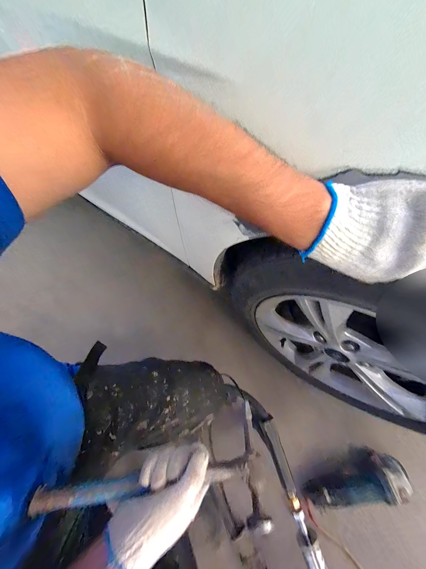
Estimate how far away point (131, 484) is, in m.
0.241
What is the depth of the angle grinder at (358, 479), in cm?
51.1
